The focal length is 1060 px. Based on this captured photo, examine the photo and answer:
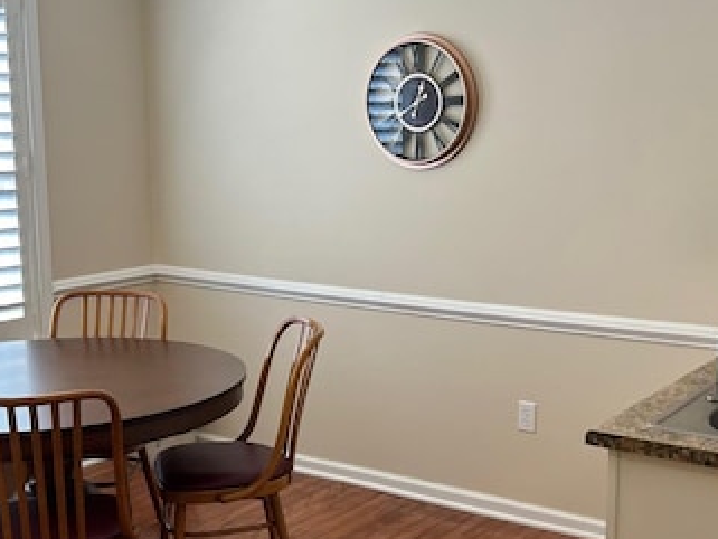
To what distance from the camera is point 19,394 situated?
3.10 m

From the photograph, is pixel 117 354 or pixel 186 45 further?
pixel 186 45

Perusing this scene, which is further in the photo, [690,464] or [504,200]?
[504,200]

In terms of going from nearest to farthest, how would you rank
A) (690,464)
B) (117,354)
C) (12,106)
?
(690,464) < (117,354) < (12,106)

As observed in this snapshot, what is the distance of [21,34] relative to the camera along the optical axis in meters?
4.37

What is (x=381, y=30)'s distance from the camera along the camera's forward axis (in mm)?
4197

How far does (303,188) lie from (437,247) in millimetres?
702

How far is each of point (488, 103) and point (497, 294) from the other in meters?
0.71

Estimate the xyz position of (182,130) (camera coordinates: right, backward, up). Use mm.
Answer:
(-796, -4879, 625)

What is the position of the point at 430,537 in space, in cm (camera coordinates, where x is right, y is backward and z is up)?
(27, -392, -101)

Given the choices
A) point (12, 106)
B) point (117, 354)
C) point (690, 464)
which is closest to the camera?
point (690, 464)

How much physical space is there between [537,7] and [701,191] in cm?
89

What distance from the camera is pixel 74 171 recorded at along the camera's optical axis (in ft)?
15.2

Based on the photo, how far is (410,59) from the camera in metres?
4.10

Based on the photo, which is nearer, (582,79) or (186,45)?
(582,79)

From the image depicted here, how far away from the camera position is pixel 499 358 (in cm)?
404

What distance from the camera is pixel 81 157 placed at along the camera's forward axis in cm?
466

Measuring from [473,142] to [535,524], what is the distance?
58.2 inches

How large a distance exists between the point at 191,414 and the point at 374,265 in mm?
1518

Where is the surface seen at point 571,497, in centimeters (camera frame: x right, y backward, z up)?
(80, -391, -86)

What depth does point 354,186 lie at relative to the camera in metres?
4.35

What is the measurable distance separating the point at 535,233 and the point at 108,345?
5.22 ft

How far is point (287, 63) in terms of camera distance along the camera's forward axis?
4.49m
